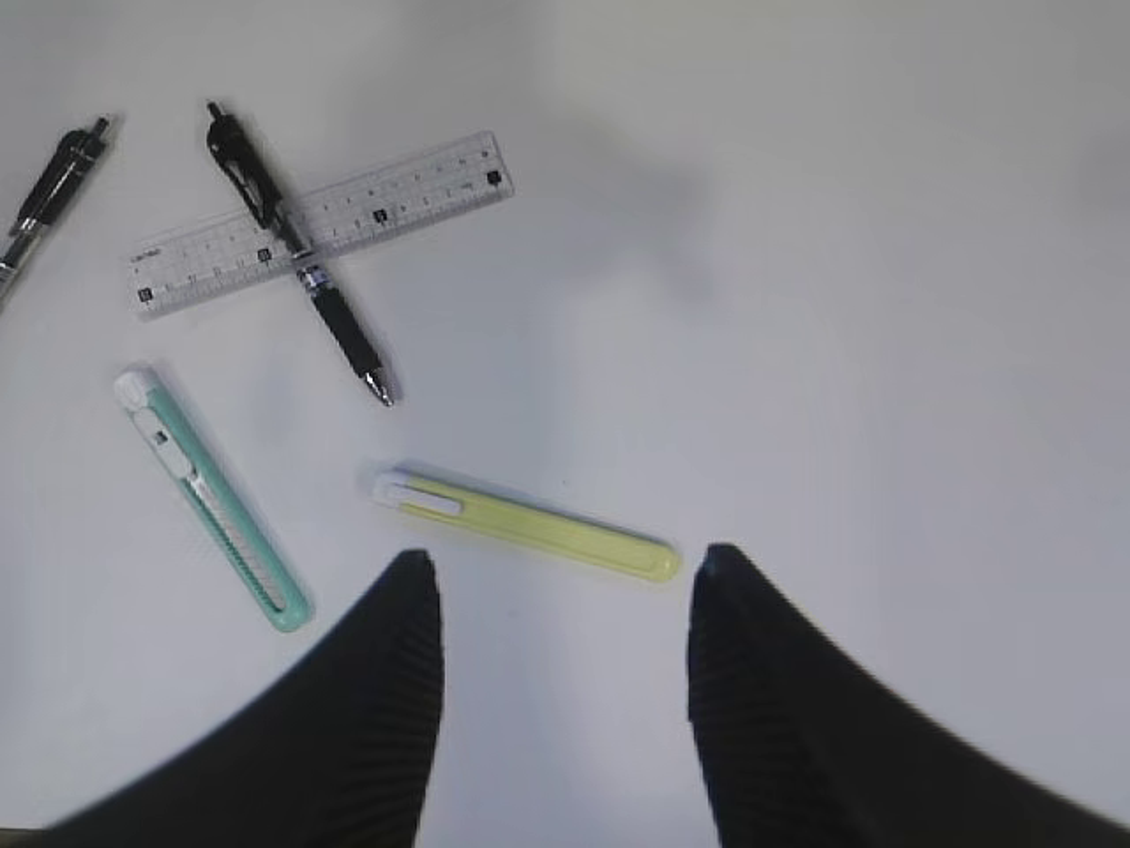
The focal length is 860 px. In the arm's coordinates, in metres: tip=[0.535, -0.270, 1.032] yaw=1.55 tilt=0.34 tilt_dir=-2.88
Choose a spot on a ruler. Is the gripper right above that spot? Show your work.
Ruler: pixel (327, 221)
Where the gripper would land: (607, 395)
Error right in the image ≈ -0.117 m
Error up in the image ≈ 0.073 m
Image right, in the arm's axes = (cos(yaw), sin(yaw)) = (cos(1.55), sin(1.55)) = (0.021, 1.000)
Image up, in the arm's axes = (-sin(yaw), cos(yaw)) = (-1.000, 0.021)
Move = error right · image right + error up · image up = -0.117 · (0.021, 1.000) + 0.073 · (-1.000, 0.021) = (-0.075, -0.115) m
New position = tip + move = (0.535, -0.270) + (-0.075, -0.115) = (0.460, -0.385) m
Distance to move = √((-0.075)² + (-0.115)²) = 0.137 m
Lined up (within 0.02 m)? 0.137 ≥ 0.02, so no
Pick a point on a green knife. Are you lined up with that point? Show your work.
Green knife: pixel (212, 500)
Where the gripper would land: (607, 395)
Error right in the image ≈ -0.164 m
Error up in the image ≈ -0.043 m
Image right, in the arm's axes = (cos(yaw), sin(yaw)) = (cos(1.55), sin(1.55)) = (0.021, 1.000)
Image up, in the arm's axes = (-sin(yaw), cos(yaw)) = (-1.000, 0.021)
Move = error right · image right + error up · image up = -0.164 · (0.021, 1.000) + (-0.043) · (-1.000, 0.021) = (0.040, -0.165) m
New position = tip + move = (0.535, -0.270) + (0.040, -0.165) = (0.575, -0.435) m
Distance to move = √(0.040² + (-0.165)²) = 0.170 m
Lined up (within 0.02 m)? 0.170 ≥ 0.02, so no
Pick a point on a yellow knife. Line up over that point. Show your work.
Yellow knife: pixel (527, 525)
Where the gripper would land: (607, 395)
Error right in the image ≈ -0.033 m
Error up in the image ≈ -0.053 m
Image right, in the arm's axes = (cos(yaw), sin(yaw)) = (cos(1.55), sin(1.55)) = (0.021, 1.000)
Image up, in the arm's axes = (-sin(yaw), cos(yaw)) = (-1.000, 0.021)
Move = error right · image right + error up · image up = -0.033 · (0.021, 1.000) + (-0.053) · (-1.000, 0.021) = (0.052, -0.034) m
New position = tip + move = (0.535, -0.270) + (0.052, -0.034) = (0.587, -0.304) m
Distance to move = √(0.052² + (-0.034)²) = 0.062 m
Lined up before the move (within 0.02 m)? 0.062 ≥ 0.02, so no
